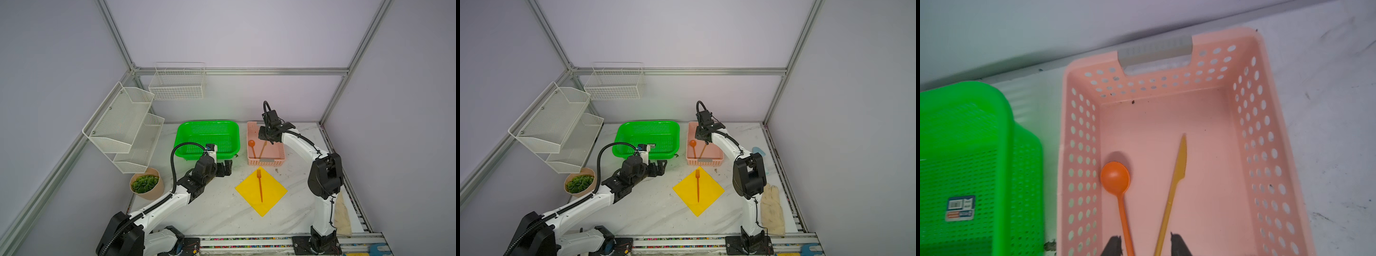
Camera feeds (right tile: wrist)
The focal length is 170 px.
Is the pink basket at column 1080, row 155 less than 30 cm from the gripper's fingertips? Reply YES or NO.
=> YES.
